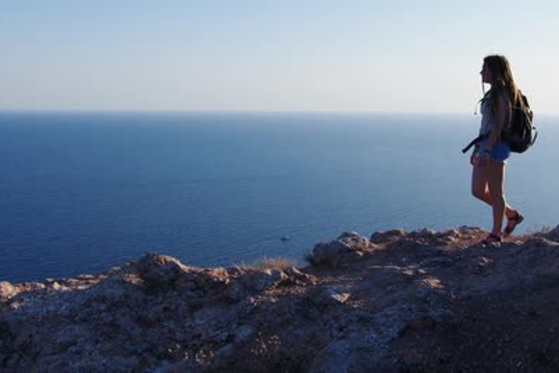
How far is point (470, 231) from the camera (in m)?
8.164
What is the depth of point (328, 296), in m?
5.391
